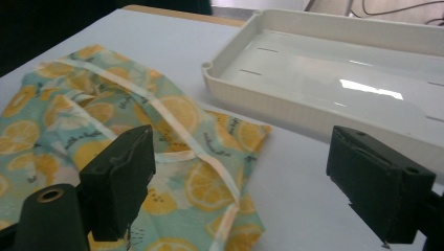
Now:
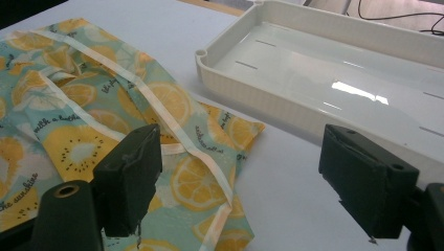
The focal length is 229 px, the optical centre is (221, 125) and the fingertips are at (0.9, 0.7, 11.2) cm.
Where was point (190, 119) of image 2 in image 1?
[199, 126]
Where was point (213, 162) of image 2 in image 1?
[221, 165]
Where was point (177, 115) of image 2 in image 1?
[187, 124]
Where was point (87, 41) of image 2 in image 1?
[103, 64]
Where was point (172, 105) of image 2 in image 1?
[181, 115]
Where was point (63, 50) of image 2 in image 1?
[83, 74]
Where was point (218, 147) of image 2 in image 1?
[225, 151]
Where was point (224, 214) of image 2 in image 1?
[232, 213]
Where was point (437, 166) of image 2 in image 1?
[441, 152]
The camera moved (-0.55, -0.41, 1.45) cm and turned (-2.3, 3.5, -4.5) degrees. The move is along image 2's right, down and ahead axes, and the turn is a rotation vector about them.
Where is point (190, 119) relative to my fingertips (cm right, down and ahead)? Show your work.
Match in image 1: (199, 126)
Lens distortion: small
Without the rotation = (199, 126) rotated by (2.3, -3.5, 4.5) degrees = (185, 114)
Parallax in x = 185 - 190 = -5 px, too small to triangulate
Depth by eye ≈ 18.8 cm
Right of the camera = (x - centre x) * depth / focal length = (190 - 221) * 18.8 / 229 = -2.5 cm
Down from the camera = (y - centre y) * depth / focal length = (119 - 125) * 18.8 / 229 = -0.5 cm
From the fingertips = (right, down, depth) - fingertips = (-2.5, -0.5, 18.8) - (0.9, 0.7, 11.2) = (-3.4, -1.2, 7.6) cm
Between the fingers? no
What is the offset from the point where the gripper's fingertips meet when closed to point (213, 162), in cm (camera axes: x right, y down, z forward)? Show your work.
Match in image 1: (221, 165)
Lens distortion: small
Without the rotation = (221, 165) rotated by (2.3, -3.5, 4.5) degrees = (204, 155)
Parallax in x = 204 - 213 = -9 px, too small to triangulate
Depth by eye ≈ 17.0 cm
Right of the camera = (x - centre x) * depth / focal length = (213 - 221) * 17.0 / 229 = -0.6 cm
Down from the camera = (y - centre y) * depth / focal length = (162 - 125) * 17.0 / 229 = 2.7 cm
From the fingertips = (right, down, depth) - fingertips = (-0.6, 2.7, 17.0) - (0.9, 0.7, 11.2) = (-1.5, 2.0, 5.8) cm
Between the fingers? no
